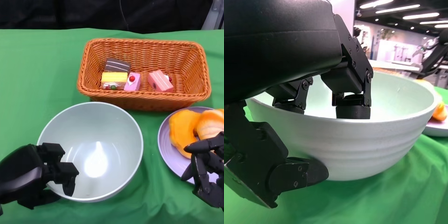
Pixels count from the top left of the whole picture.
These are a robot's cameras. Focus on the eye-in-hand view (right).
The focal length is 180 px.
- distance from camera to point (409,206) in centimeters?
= 19.4
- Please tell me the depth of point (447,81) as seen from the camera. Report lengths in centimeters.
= 268.9
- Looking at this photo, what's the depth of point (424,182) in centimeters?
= 21.3
